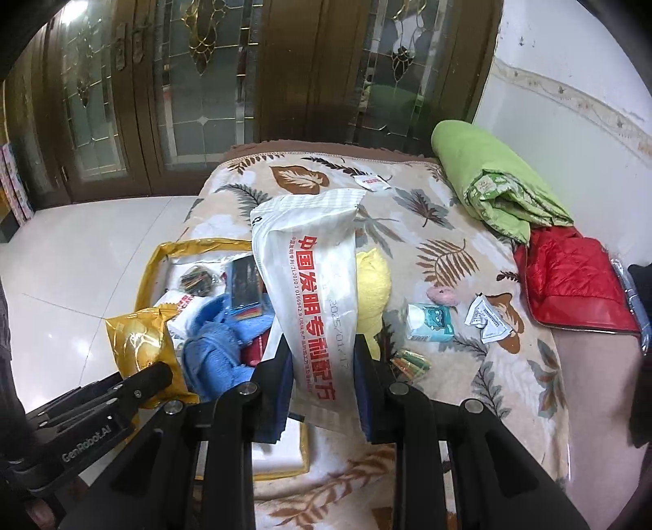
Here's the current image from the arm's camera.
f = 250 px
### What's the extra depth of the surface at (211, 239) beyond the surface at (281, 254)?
8.5 inches.

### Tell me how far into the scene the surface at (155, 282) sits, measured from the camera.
11.4 inches.

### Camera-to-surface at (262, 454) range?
8.1 inches.

